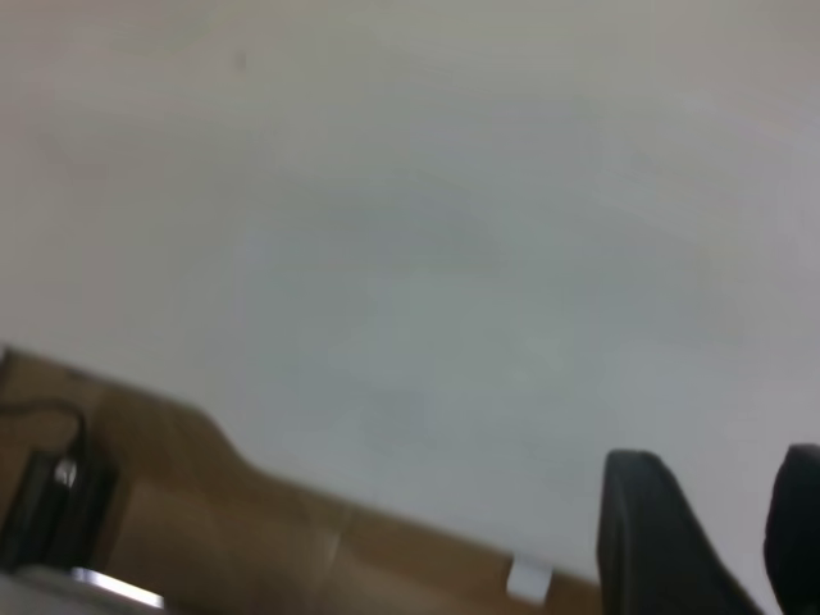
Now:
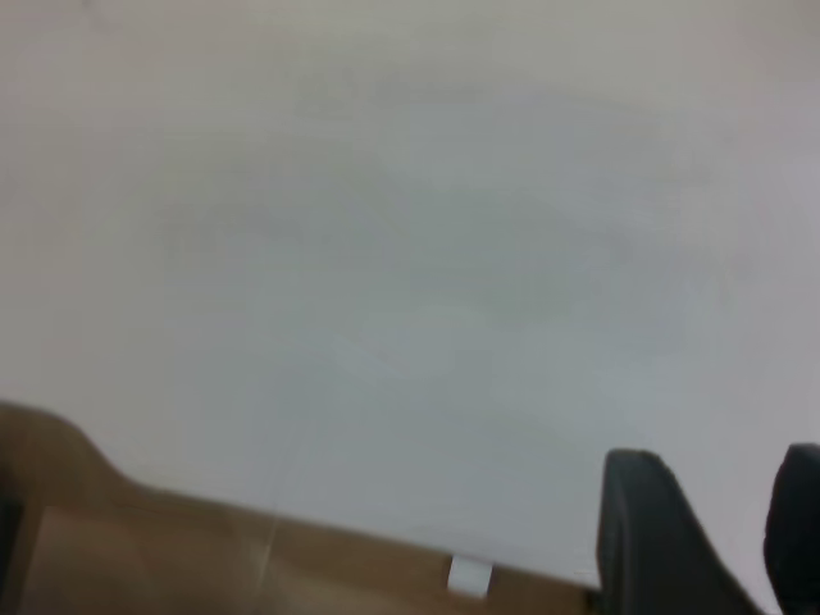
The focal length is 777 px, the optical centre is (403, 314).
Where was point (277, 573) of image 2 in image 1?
[348, 560]
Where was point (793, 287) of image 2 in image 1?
out of view
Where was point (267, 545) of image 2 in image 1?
[340, 533]
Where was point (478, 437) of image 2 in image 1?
[543, 450]
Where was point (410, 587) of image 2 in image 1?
[470, 585]
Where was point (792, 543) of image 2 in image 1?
on the gripper
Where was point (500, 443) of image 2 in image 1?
[563, 458]
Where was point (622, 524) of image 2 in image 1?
on the gripper
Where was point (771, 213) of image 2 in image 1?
out of view
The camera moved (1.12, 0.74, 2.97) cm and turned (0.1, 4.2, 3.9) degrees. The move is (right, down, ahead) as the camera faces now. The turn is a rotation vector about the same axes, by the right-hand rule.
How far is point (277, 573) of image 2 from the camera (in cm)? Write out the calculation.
In image 1: (348, 560)
Lens distortion: small
Corrected for the turn = (348, 560) rotated by (-0.1, -4.2, -3.9) degrees = (307, 568)
Shift in x = 307 - 277 = 30 px
Pixels from centre = 307 - 403 = -96 px
Depth = (focal length * move right - pixels from centre * move ahead) / shift = (777 * 1.12 - (-96) * 2.97) / 30 = (870.24 - (-285.12)) / 30 = 1155.36 / 30 = 38.5 cm
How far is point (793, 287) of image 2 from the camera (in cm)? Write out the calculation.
In image 1: out of view, so can't triangulate
Estimated depth ≈ 44.6 cm
